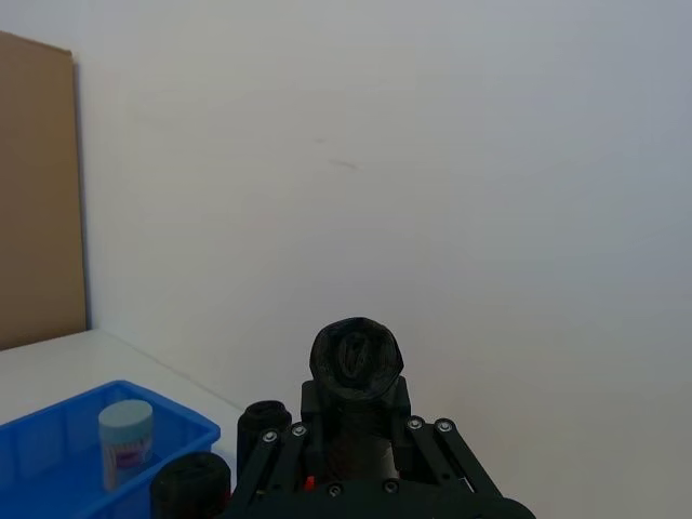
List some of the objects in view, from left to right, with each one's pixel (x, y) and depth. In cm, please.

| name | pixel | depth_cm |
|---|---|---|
| brown cardboard box | [42, 275] | 75.1 |
| blue plastic tray | [50, 461] | 45.0 |

